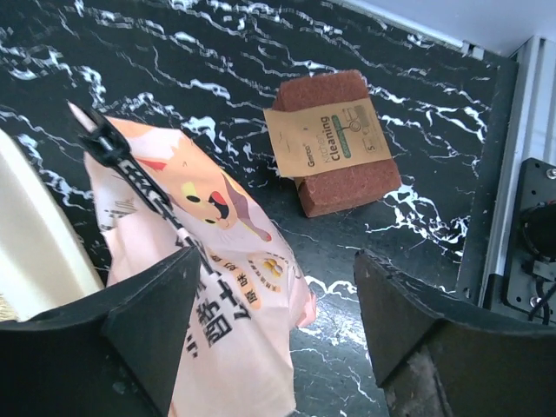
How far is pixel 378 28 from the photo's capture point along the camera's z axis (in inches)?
18.96

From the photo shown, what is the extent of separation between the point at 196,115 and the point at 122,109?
8.8cm

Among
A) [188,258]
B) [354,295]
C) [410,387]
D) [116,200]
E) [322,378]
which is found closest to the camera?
[410,387]

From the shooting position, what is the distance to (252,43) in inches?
17.64

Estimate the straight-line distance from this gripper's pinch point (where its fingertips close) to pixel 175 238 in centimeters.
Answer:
8.9

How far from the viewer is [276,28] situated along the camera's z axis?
46.0 cm

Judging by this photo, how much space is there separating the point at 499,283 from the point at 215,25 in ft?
1.591

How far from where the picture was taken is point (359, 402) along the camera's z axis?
1.138ft

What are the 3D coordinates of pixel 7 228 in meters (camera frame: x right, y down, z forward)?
(-0.209, 0.013, 0.257)

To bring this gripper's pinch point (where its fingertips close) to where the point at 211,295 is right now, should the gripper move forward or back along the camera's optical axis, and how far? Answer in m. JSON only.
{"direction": "forward", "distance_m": 0.038}

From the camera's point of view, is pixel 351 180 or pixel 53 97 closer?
pixel 351 180

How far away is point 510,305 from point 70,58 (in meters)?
0.602

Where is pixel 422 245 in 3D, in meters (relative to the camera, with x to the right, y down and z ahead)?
(0.171, 0.040, 0.402)

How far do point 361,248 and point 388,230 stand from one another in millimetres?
41

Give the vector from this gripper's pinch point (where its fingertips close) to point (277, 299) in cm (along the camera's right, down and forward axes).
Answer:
(0.1, 4.0, 8.1)

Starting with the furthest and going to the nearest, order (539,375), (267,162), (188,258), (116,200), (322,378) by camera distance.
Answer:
(267,162) > (322,378) > (116,200) > (188,258) > (539,375)

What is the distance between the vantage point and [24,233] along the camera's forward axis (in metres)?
0.266

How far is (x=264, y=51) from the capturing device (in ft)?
1.466

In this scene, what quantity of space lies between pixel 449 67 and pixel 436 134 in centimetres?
11.4

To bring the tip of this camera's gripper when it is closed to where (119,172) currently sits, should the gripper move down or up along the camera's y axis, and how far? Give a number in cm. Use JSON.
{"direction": "up", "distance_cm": 4.4}

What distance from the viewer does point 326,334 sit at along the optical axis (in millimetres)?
361

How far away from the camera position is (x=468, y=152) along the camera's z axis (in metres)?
0.445

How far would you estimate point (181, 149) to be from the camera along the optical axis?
0.286 meters

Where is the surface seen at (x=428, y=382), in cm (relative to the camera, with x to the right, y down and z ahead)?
(3.3, 3.7, 7.3)

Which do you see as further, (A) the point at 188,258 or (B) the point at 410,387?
(A) the point at 188,258

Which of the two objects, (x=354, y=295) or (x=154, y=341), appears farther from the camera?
(x=354, y=295)

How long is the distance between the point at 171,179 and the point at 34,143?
0.227 meters
